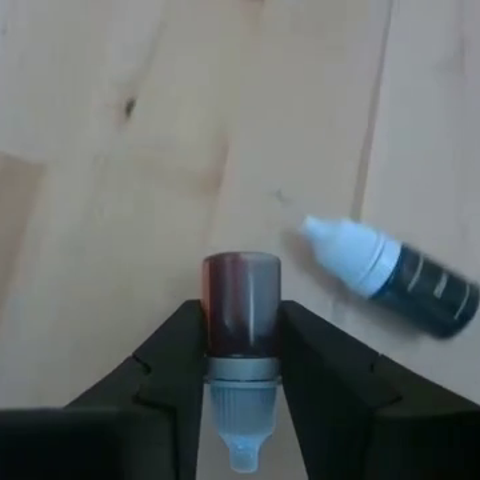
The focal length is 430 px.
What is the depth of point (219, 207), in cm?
13.1
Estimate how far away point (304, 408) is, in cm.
8.4
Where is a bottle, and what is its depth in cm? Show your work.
Location: (382, 268)
Endpoints: (302, 225), (471, 318)
Size in the image = sqrt((471 - 302)^2 + (318 - 225)^2) = 193 px
Real size: about 5.0 cm
Distance = focal length * real size / size in the image = 430 * 5.0 / 193 = 11.1 cm
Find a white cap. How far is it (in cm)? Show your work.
Location: (355, 252)
Endpoints: (300, 228), (391, 273)
Size in the image = sqrt((391 - 300)^2 + (273 - 228)^2) = 102 px
Real size: about 2.6 cm
Distance = focal length * real size / size in the image = 430 * 2.6 / 102 = 11.0 cm
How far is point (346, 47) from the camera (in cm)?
14.7
